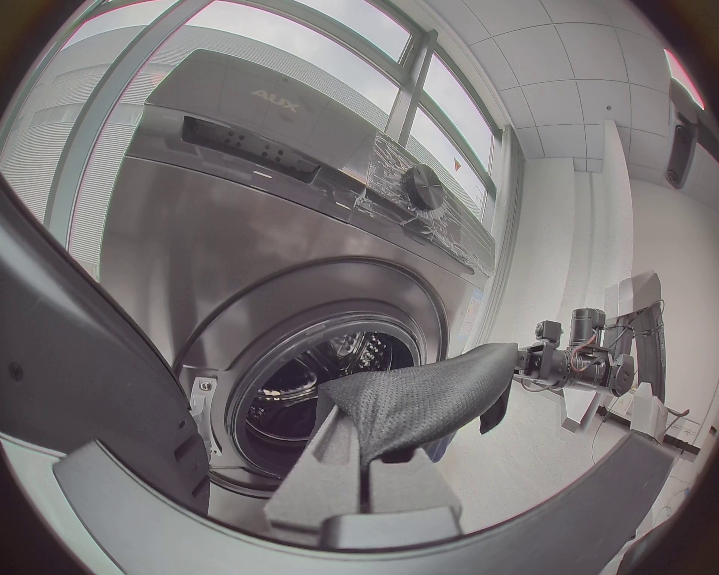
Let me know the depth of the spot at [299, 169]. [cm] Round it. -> 15
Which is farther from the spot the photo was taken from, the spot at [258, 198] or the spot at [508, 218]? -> spot at [508, 218]
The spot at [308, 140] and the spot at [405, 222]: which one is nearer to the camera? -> spot at [308, 140]
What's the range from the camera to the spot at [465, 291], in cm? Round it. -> 34
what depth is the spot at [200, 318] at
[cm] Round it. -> 14
